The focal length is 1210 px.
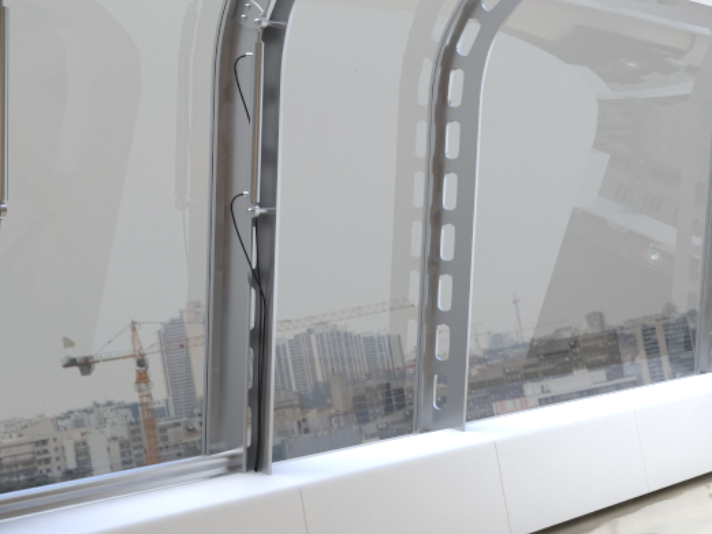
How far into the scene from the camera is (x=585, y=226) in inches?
328

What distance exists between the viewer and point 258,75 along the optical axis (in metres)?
5.69

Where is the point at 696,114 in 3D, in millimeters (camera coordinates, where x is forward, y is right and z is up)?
(9297, 2629, 1182)

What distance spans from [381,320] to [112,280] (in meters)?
1.85

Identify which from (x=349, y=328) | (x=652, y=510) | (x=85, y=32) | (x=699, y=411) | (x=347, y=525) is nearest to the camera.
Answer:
(x=85, y=32)

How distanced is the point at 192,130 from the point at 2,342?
53.3 inches

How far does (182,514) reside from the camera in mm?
5287

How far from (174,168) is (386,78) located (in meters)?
1.53

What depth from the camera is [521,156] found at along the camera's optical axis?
7.72 metres

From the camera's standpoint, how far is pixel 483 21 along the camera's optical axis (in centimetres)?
684

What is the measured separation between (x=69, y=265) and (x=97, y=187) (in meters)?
0.37

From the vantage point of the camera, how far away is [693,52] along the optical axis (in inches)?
348

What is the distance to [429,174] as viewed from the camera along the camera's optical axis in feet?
23.2

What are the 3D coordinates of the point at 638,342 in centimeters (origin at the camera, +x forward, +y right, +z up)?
(901, 213, -56)

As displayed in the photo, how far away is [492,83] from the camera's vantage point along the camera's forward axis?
7.42 metres

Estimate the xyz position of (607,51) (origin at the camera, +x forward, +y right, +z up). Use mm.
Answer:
(8115, 1688, 1447)

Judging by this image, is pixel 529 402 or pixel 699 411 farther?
pixel 699 411

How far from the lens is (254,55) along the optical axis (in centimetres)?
568

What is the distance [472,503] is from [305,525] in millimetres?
1251

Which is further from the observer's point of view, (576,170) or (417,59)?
(576,170)

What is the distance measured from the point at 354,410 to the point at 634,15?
329cm

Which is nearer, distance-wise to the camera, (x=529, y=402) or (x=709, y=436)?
(x=529, y=402)

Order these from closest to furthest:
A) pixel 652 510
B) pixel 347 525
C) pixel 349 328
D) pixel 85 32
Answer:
pixel 85 32
pixel 347 525
pixel 349 328
pixel 652 510
